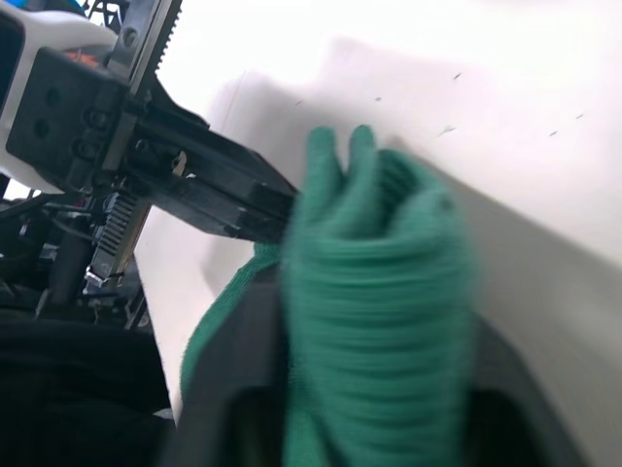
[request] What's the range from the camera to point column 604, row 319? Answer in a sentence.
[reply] Point column 604, row 319 lies at roughly 8.0 cm from the camera.
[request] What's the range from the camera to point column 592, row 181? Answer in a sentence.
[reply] Point column 592, row 181 lies at roughly 8.8 cm from the camera.
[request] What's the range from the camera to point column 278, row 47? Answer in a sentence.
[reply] Point column 278, row 47 lies at roughly 22.1 cm from the camera.
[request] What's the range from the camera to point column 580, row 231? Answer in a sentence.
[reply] Point column 580, row 231 lies at roughly 8.7 cm from the camera.
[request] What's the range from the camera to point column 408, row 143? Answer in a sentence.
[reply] Point column 408, row 143 lies at roughly 12.9 cm from the camera.
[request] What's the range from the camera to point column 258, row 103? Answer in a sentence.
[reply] Point column 258, row 103 lies at roughly 22.0 cm from the camera.
